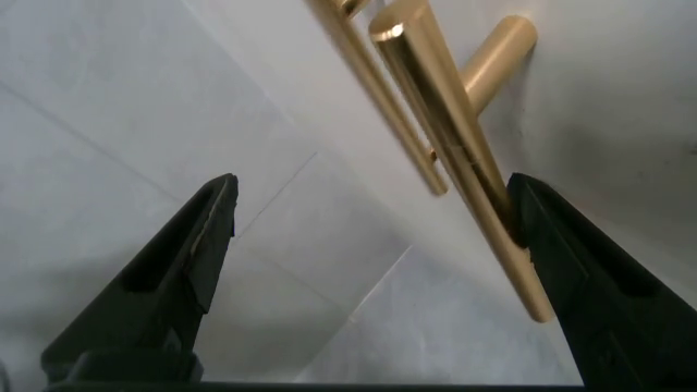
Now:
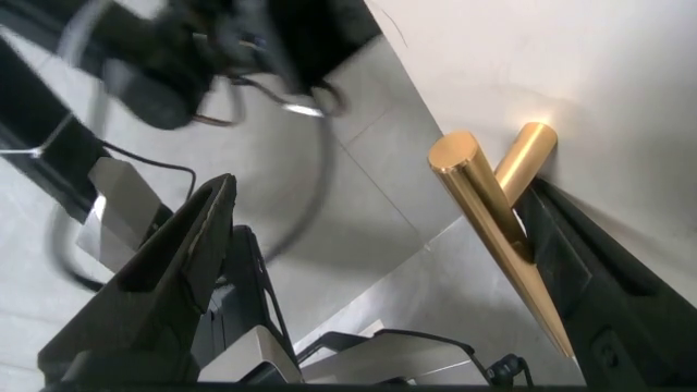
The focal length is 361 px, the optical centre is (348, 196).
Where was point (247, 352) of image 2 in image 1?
out of view
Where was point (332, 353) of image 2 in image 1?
out of view
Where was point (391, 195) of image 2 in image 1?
[300, 279]
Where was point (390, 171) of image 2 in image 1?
[293, 256]
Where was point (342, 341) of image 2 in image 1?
out of view
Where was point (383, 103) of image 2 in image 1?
[271, 193]
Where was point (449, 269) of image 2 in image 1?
[376, 342]
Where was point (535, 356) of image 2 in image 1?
out of view
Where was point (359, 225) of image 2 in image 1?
[272, 316]
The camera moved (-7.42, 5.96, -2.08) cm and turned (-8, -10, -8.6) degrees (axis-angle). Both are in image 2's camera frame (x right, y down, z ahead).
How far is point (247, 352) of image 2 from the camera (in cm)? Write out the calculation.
Same point in image 1: out of view, so can't triangulate
Depth: about 51.8 cm
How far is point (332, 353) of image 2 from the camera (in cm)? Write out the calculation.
Same point in image 1: out of view, so can't triangulate
Depth: about 70.5 cm
